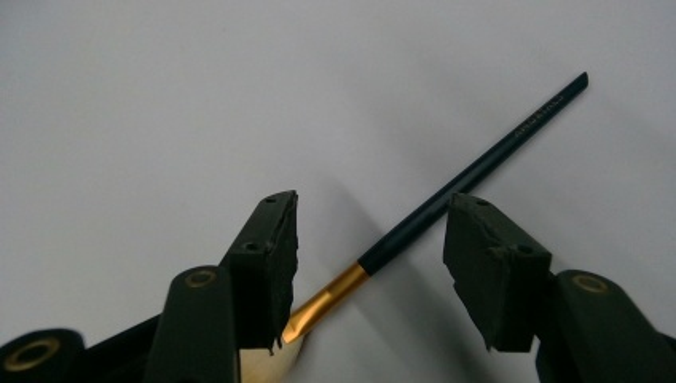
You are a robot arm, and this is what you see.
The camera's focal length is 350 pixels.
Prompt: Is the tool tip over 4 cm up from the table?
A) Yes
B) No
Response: B) No

